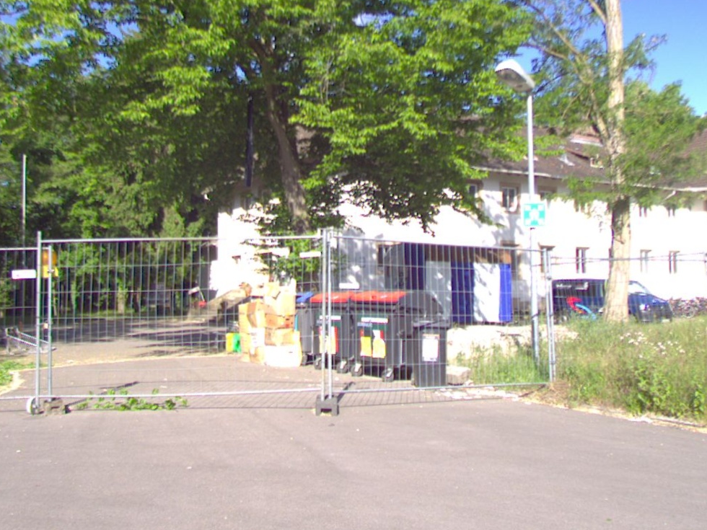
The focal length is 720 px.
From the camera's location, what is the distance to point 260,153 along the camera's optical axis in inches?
742

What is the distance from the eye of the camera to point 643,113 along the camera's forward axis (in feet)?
74.7

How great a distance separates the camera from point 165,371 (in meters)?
12.8

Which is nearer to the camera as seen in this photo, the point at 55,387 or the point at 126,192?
the point at 55,387

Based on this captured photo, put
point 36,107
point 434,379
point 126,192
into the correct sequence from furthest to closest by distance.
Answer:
point 126,192, point 36,107, point 434,379

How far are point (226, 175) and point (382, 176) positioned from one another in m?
5.11

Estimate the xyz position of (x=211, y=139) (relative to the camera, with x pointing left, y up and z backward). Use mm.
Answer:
(3513, 2996, -17537)

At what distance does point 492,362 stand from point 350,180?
7.73 meters

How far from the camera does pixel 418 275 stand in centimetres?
2199

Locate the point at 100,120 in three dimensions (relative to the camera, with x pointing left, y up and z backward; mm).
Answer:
(5663, 3136, -15790)

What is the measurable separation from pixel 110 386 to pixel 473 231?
28333 millimetres

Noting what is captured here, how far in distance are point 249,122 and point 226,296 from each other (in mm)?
22585

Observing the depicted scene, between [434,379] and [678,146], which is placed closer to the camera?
[434,379]

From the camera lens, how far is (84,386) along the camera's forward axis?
11.2 m

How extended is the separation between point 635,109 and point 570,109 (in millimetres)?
3217

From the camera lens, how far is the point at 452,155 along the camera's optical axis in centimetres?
1379

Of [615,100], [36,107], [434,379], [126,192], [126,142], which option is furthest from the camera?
[126,192]

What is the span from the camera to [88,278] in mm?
53989

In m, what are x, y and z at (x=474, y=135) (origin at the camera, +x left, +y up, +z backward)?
(-2.69, 2.82, -16.31)

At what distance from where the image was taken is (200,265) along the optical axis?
43.4 m

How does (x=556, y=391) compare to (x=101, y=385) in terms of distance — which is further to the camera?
(x=101, y=385)

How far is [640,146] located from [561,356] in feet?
28.9

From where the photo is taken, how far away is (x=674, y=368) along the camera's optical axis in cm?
859
